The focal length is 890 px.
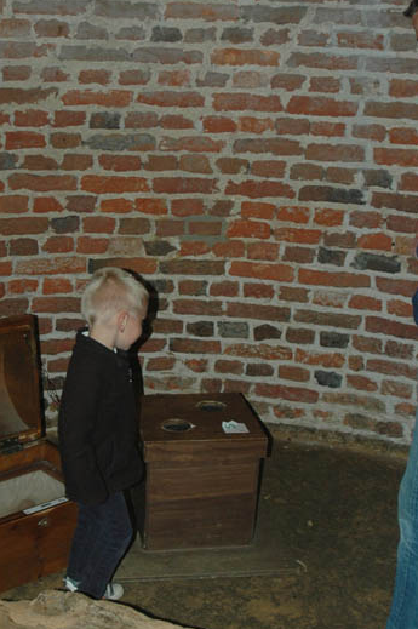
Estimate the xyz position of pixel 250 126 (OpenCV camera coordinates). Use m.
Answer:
(0.21, -0.99, 4.76)

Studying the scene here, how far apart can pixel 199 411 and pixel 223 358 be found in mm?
1018

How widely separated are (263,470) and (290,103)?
6.40ft

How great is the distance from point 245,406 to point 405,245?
1274mm

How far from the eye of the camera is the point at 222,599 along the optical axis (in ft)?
12.3

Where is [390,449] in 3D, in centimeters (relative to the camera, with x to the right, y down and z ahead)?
(102, 76, 509)

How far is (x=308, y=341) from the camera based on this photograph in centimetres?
509

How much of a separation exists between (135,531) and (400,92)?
2.54 metres

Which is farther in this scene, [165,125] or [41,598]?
[165,125]

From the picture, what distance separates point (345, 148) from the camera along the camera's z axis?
475 cm

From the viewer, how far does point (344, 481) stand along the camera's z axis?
4790 millimetres

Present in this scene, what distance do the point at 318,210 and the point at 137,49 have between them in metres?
1.26

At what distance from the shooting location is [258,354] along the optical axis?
515cm

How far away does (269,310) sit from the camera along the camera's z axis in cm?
506

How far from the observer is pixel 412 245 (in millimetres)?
4766

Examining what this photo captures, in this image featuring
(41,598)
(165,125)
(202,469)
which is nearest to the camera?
(41,598)

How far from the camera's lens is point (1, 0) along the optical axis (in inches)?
172

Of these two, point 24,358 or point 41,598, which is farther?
point 24,358

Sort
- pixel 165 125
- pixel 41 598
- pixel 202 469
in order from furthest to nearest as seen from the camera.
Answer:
pixel 165 125 → pixel 202 469 → pixel 41 598

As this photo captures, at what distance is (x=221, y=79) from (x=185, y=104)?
22cm

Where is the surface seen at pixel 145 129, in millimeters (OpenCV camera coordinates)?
(-334, -973, 4727)

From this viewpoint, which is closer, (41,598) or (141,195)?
(41,598)

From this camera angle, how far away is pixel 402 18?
4.49 m
